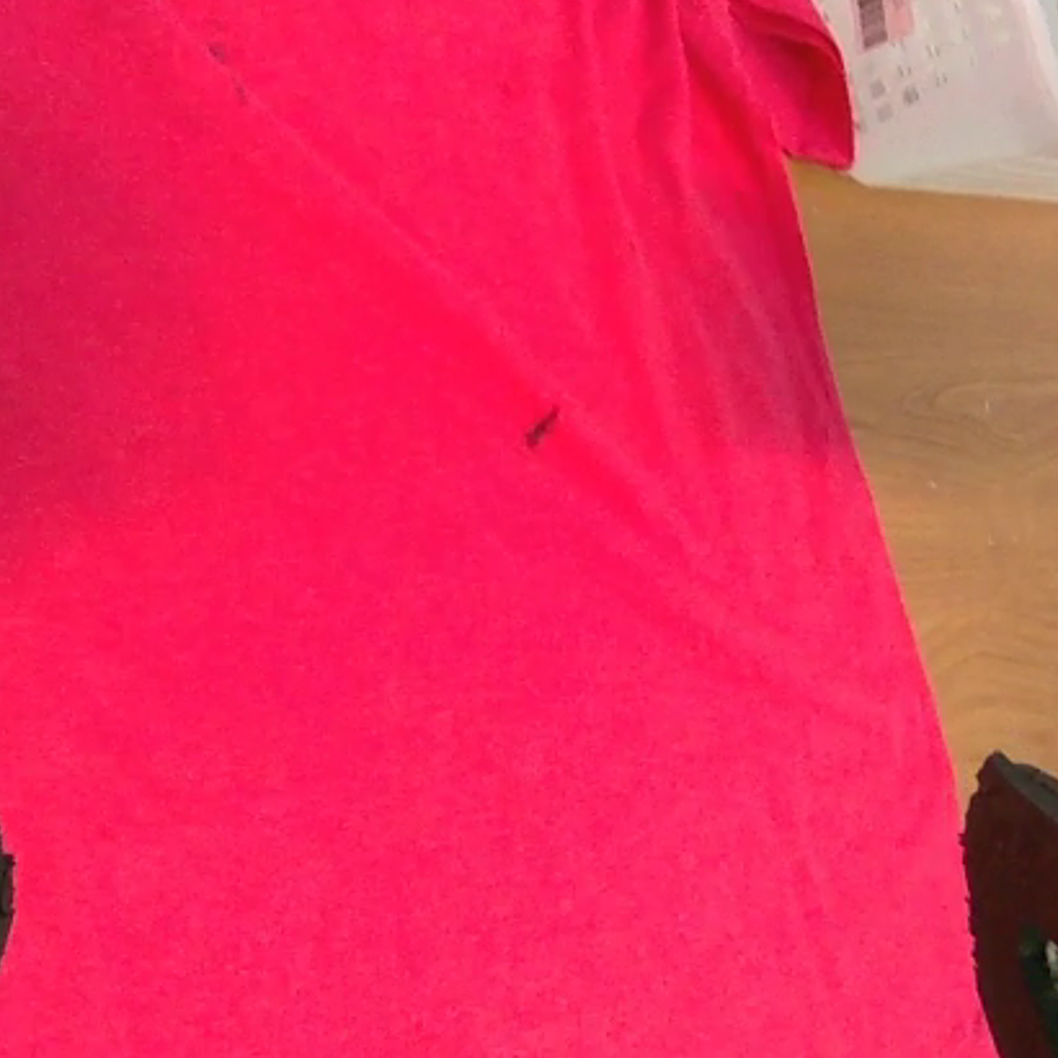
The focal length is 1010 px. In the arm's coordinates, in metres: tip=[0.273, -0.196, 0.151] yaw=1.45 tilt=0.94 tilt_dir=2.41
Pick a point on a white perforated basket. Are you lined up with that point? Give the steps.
White perforated basket: at (1048, 60)
Spot straight below the gripper: (44, 793)
Gap right in the image ≈ 0.274 m
Gap up in the image ≈ 0.239 m
Image right, in the arm's axes = (cos(yaw), sin(yaw)) = (cos(1.45), sin(1.45)) = (0.121, 0.993)
Image up, in the arm's axes = (-sin(yaw), cos(yaw)) = (-0.993, 0.121)
Move = gap right * image right + gap up * image up = 0.274 * (0.121, 0.993) + 0.239 * (-0.993, 0.121) = (-0.204, 0.301) m
New position = tip + move = (0.273, -0.196) + (-0.204, 0.301) = (0.069, 0.105) m
Length of the move = sqrt((-0.204)^2 + 0.301^2) = 0.364 m
Lined up (within 0.02 m)? 0.364 >= 0.02, so no
